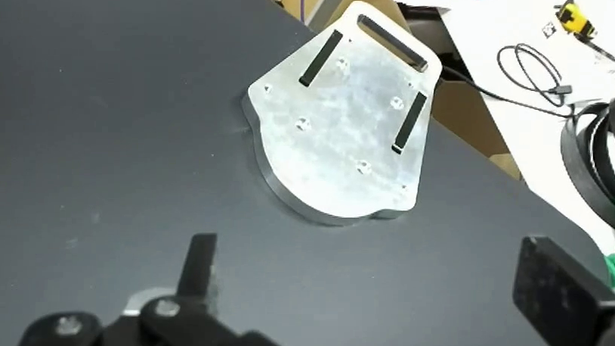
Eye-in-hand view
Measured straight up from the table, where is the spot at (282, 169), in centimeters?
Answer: 2.0 cm
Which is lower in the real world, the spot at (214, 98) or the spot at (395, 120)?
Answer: The spot at (214, 98)
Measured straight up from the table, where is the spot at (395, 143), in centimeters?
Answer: 2.5 cm
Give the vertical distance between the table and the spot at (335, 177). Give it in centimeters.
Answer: 2.2 cm
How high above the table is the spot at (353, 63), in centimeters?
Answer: 2.6 cm
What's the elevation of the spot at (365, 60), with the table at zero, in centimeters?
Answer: 2.6 cm
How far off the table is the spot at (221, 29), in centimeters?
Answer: 0.0 cm
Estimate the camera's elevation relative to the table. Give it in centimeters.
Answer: 39.8 cm
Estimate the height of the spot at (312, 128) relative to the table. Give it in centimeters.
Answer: 2.3 cm
